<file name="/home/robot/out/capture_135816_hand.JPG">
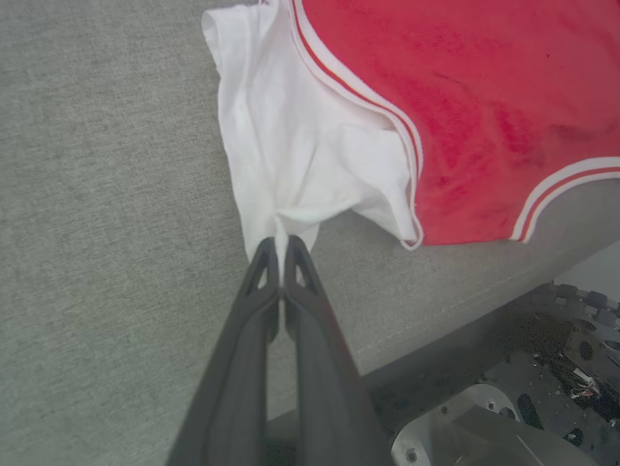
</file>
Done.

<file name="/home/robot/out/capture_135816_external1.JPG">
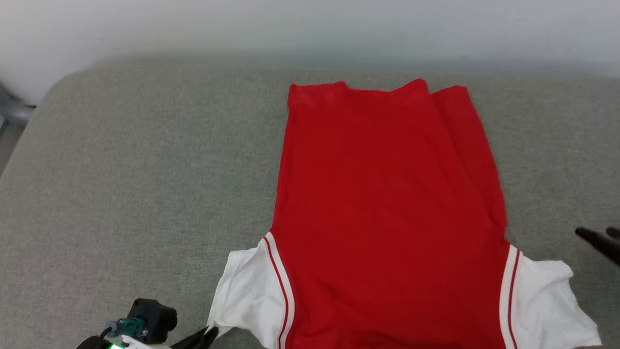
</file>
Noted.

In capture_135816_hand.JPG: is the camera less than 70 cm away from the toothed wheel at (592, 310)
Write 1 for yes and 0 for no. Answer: 1
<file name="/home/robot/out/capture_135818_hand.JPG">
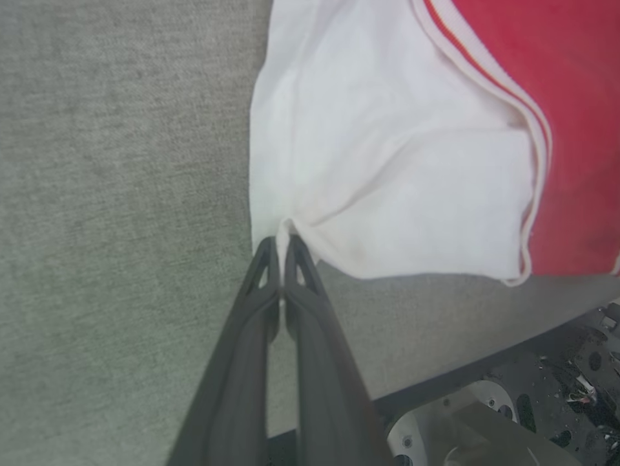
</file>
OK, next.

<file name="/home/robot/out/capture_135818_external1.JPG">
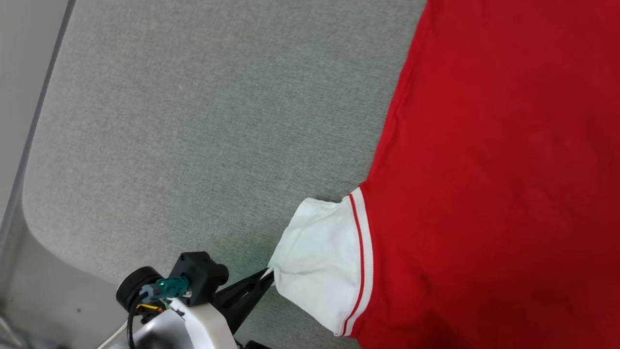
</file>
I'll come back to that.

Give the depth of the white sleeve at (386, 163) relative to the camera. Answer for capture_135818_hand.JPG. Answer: 11.9 cm
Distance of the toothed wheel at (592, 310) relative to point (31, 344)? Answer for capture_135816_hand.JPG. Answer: 50.4 cm
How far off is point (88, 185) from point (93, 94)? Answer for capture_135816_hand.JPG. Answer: 4.4 cm
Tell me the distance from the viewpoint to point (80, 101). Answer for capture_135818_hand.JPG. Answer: 9.4 cm
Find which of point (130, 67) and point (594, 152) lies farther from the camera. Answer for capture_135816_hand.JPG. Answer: point (594, 152)
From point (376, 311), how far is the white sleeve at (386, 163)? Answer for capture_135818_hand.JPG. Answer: 6.1 cm
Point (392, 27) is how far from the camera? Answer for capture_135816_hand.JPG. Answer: 18.0 cm
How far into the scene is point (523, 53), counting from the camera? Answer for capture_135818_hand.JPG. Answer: 13.2 cm
